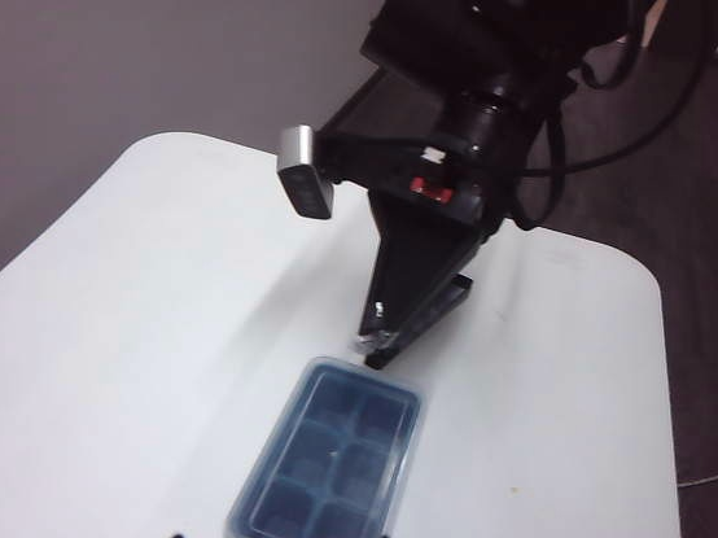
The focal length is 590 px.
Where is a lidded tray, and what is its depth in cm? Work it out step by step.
Location: (327, 473)
Opposite edges: (264, 447), (392, 498)
Span in the image = sqrt((392 - 264)**2 + (498 - 447)**2) = 138 px
True span ~ 6.6 cm
Distance from the camera = focal length * true span / span in the image = 590 * 6.6 / 138 = 28.2 cm
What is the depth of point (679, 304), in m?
1.419
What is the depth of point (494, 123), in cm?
30.3
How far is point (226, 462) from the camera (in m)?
0.312
